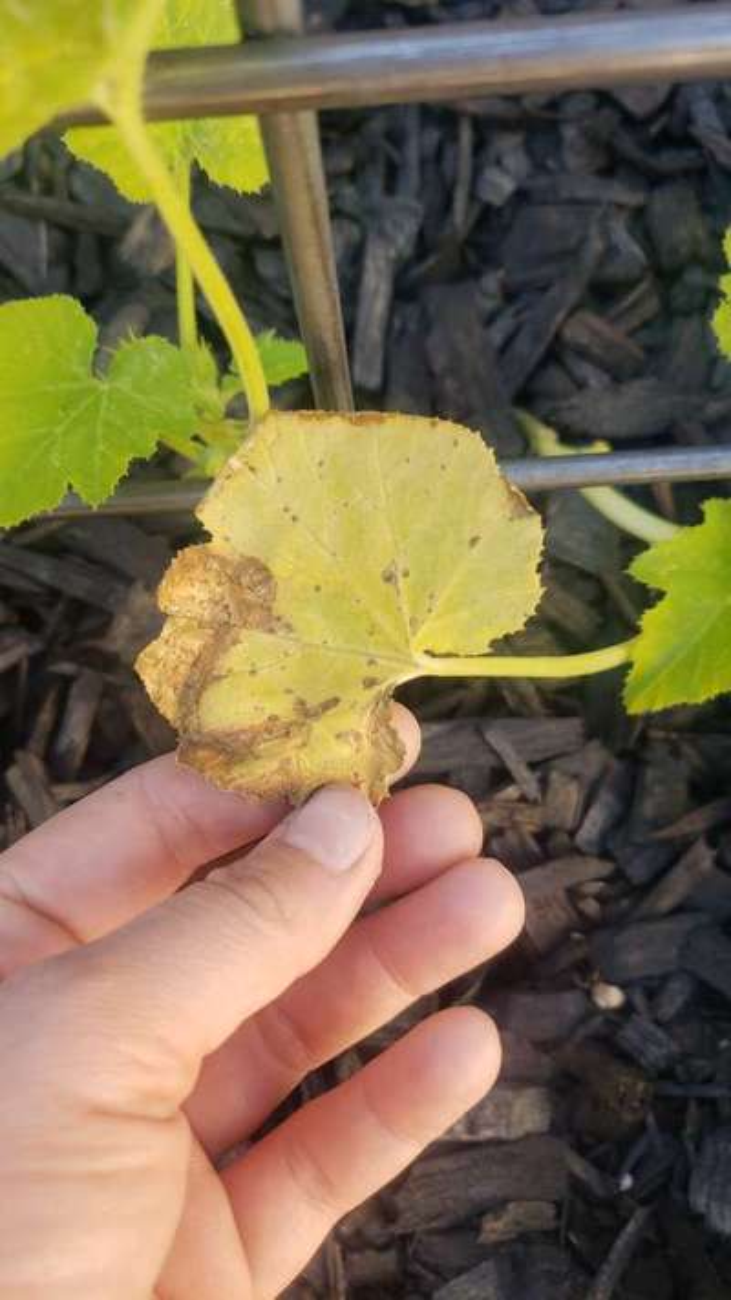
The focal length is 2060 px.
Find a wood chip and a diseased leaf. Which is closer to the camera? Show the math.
Wood chip: pixel (479, 1182), depth ≈ 62.3 cm
Diseased leaf: pixel (333, 595), depth ≈ 42.8 cm
Depths: 42.8 < 62.3
Answer: diseased leaf
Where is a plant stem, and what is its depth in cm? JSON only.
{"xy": [196, 253], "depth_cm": 38.1}
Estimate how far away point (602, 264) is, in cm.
73.7
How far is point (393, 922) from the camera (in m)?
0.53
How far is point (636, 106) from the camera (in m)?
0.75
